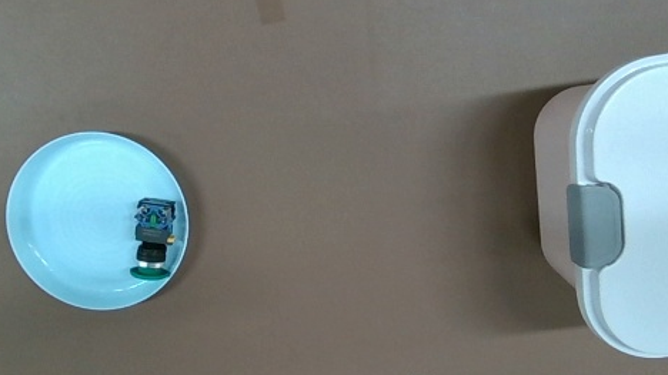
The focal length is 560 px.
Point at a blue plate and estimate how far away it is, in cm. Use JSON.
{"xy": [76, 193], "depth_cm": 56.7}
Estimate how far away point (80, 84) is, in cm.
55.2
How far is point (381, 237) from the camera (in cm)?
57.3
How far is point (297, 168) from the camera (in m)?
0.563
